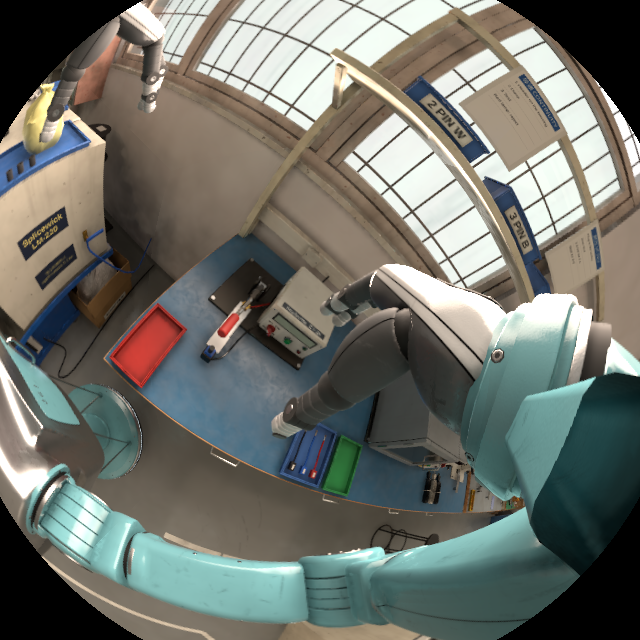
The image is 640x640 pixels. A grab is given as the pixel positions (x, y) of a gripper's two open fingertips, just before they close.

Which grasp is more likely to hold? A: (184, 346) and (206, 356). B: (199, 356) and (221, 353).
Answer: B

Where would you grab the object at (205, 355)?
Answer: [[200, 345], [217, 359]]

